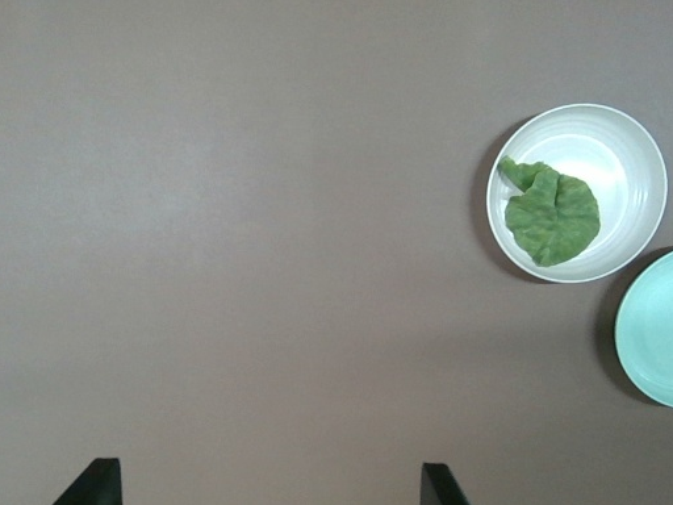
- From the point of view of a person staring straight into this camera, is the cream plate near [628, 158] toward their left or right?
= left
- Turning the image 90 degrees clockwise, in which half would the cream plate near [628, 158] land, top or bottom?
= bottom
